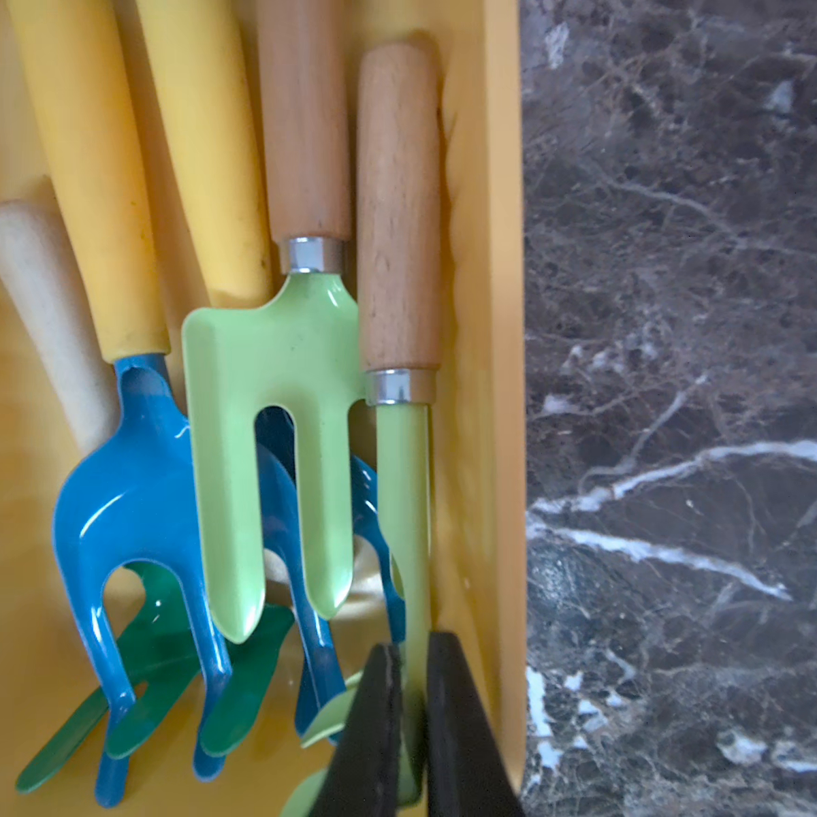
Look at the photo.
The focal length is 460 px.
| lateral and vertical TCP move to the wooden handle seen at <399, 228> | left by 0.6 centimetres, up by 7.5 centimetres |
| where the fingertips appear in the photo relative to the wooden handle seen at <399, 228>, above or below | below |
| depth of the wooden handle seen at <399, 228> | 10.7 centimetres |
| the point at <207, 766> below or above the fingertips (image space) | below |
